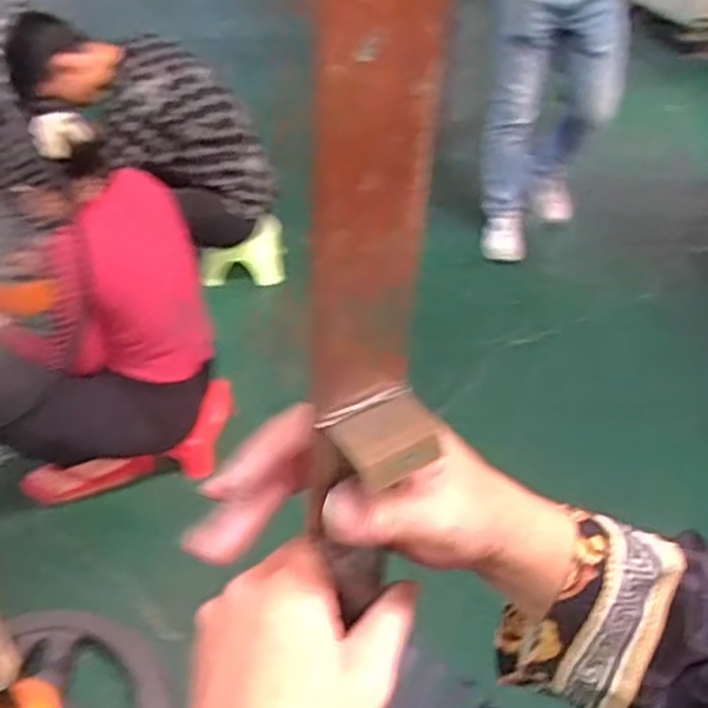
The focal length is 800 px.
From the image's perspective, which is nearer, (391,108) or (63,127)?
(391,108)

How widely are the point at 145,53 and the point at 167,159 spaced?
30.0cm

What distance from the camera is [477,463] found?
0.34m

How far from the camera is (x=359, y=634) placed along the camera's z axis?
329 millimetres

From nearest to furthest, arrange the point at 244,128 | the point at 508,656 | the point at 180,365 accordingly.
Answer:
the point at 508,656 → the point at 180,365 → the point at 244,128

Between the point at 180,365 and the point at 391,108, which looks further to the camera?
the point at 180,365

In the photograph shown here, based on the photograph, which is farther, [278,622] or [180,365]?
[180,365]

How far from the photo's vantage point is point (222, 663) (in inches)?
12.40

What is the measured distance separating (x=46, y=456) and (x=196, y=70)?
109.0 cm

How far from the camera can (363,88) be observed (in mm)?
213

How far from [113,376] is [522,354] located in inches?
53.44

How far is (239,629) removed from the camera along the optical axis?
316 millimetres

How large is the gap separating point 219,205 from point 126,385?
2.825 feet

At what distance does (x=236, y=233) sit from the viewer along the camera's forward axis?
98.37 inches

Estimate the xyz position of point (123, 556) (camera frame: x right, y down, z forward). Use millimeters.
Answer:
(-506, 444, 1785)

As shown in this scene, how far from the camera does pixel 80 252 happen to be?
3.090ft

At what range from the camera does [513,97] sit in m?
2.79

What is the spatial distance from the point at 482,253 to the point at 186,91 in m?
1.25

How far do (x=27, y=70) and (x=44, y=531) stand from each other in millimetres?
1140

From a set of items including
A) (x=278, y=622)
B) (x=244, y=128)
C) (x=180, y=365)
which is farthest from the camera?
(x=244, y=128)

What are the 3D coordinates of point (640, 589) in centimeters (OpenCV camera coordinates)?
(12.7, 10.5, 35.6)

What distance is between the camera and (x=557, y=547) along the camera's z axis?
1.151 feet

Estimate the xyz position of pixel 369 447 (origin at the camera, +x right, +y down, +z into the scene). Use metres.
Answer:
(0.005, 0.031, 0.273)
